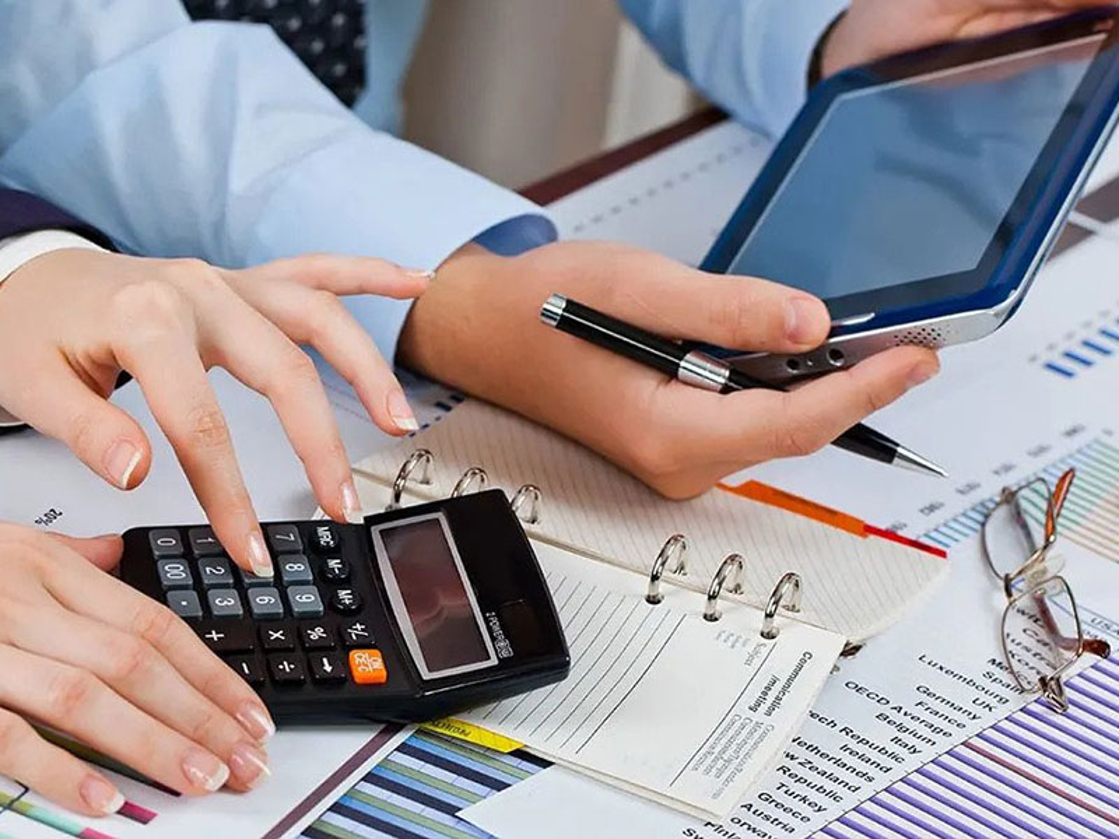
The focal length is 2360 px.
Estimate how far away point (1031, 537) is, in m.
0.76
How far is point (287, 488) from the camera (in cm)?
74.7
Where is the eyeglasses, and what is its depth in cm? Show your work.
Position in the image: (1035, 589)
Opposite edges: (1021, 485), (1055, 709)
Size in the image = sqrt((1055 - 1021)**2 + (709 - 485)**2) = 227 px
Actual size ~ 7.1 cm
Depth = focal length * actual size / size in the image = 2360 * 7.1 / 227 = 73.8 cm
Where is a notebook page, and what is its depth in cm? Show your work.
Position in the image: (651, 518)
Opposite edges: (374, 455), (919, 597)
Size in the image = sqrt((919 - 374)**2 + (597 - 455)**2) = 563 px
Actual size ~ 17.8 cm
Depth = focal length * actual size / size in the image = 2360 * 17.8 / 563 = 74.6 cm
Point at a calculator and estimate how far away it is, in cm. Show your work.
Position in the image: (368, 611)
Opposite edges: (120, 574), (561, 628)
Size in the image = sqrt((561 - 120)**2 + (628 - 574)**2) = 444 px
Actual size ~ 12.4 cm
Depth = focal length * actual size / size in the image = 2360 * 12.4 / 444 = 65.9 cm
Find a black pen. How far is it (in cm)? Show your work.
Position in the image: (708, 372)
Opposite edges: (546, 305), (946, 476)
Size in the image = sqrt((946 - 546)**2 + (476 - 305)**2) = 435 px
Actual size ~ 13.9 cm
Depth = focal length * actual size / size in the image = 2360 * 13.9 / 435 = 75.4 cm
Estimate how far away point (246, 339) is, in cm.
70.4
